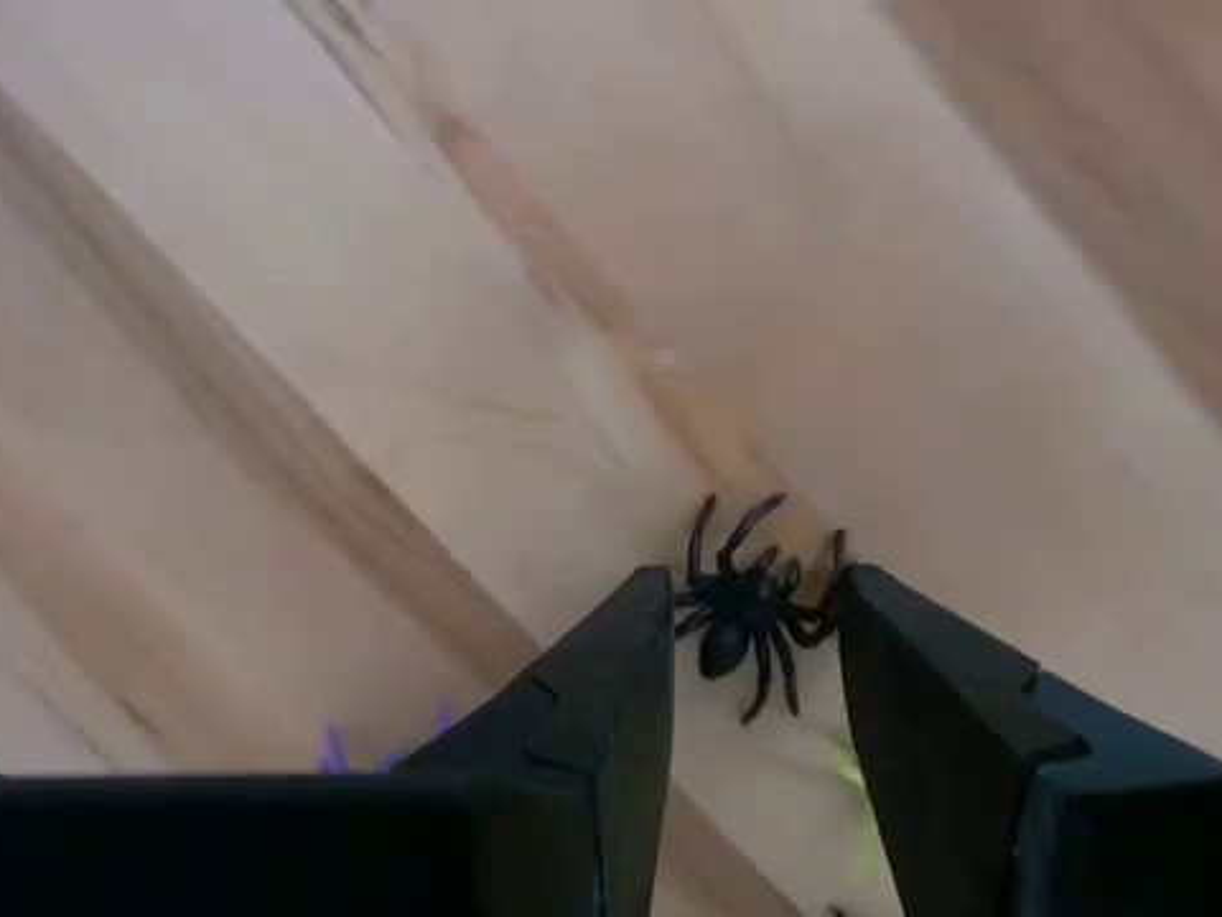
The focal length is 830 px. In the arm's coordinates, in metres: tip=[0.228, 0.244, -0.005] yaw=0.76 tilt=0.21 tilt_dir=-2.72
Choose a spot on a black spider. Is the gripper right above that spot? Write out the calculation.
Black spider: pixel (747, 620)
Where the gripper would land: (777, 580)
Error right in the picture ≈ -0.004 m
Error up in the picture ≈ -0.006 m
Picture right, in the arm's axes = (cos(yaw), sin(yaw)) = (cos(0.76), sin(0.76)) = (0.725, 0.689)
Picture up, in the arm's axes = (-sin(yaw), cos(yaw)) = (-0.689, 0.725)
Move = error right * picture right + error up * picture up = -0.004 * (0.725, 0.689) + (-0.006) * (-0.689, 0.725) = (0.001, -0.007) m
Goal = tip + move = (0.228, 0.244) + (0.001, -0.007) = (0.229, 0.237) m
Length of the move = sqrt(0.001^2 + (-0.007)^2) = 0.007 m
Lined up (within 0.02 m)? 0.007 < 0.02, so yes
